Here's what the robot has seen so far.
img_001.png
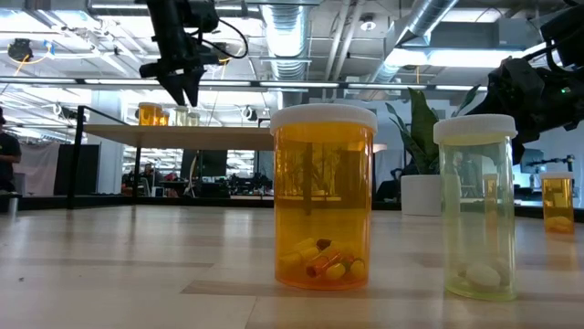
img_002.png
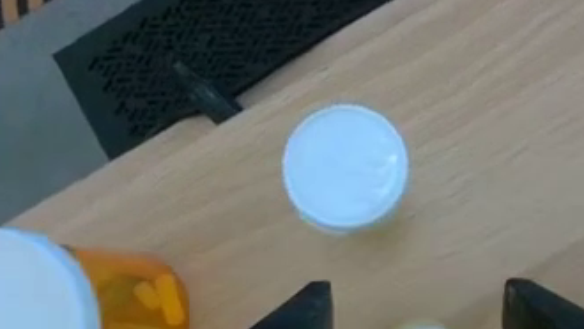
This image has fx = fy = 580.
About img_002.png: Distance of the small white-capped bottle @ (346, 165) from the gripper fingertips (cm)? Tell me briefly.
Around 3.2 centimeters to the small white-capped bottle @ (346, 165).
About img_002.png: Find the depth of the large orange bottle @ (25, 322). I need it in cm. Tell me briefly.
Estimated at 11.6 centimeters.
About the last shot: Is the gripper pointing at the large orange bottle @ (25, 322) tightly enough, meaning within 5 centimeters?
Nope
